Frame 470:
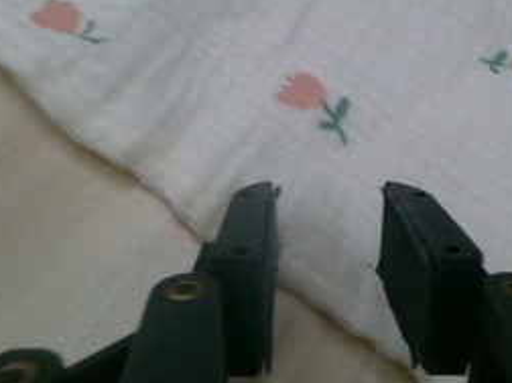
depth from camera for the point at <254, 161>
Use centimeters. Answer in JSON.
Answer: {"answer_cm": 13.4}
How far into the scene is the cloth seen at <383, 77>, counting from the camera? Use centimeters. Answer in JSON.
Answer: {"answer_cm": 15.5}
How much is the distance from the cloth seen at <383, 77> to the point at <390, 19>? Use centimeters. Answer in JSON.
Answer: {"answer_cm": 2.9}
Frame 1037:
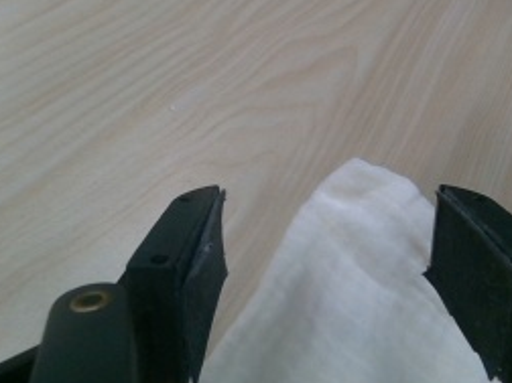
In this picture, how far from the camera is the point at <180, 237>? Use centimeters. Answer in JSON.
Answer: {"answer_cm": 8.0}
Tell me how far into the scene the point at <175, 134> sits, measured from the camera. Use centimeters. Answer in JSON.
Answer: {"answer_cm": 18.2}
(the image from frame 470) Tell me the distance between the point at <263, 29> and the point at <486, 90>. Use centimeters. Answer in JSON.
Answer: {"answer_cm": 8.7}
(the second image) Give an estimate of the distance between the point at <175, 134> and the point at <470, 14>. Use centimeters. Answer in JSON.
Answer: {"answer_cm": 23.5}
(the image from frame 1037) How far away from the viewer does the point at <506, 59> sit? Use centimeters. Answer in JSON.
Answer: {"answer_cm": 27.6}
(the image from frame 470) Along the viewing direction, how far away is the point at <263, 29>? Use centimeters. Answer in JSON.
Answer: {"answer_cm": 15.7}
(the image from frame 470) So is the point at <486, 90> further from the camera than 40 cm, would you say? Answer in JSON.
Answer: {"answer": false}
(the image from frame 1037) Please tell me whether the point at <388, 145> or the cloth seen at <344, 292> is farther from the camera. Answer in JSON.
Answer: {"answer": "point at <388, 145>"}
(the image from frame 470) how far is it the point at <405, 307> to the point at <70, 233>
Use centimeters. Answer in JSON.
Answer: {"answer_cm": 8.4}
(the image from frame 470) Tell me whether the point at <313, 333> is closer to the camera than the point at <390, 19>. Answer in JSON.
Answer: {"answer": true}
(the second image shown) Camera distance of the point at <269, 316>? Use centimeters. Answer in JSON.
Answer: {"answer_cm": 14.8}
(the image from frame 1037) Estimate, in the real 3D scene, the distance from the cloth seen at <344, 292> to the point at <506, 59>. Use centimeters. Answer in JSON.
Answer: {"answer_cm": 21.6}
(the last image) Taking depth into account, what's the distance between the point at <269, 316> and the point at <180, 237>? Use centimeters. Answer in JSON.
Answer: {"answer_cm": 7.8}
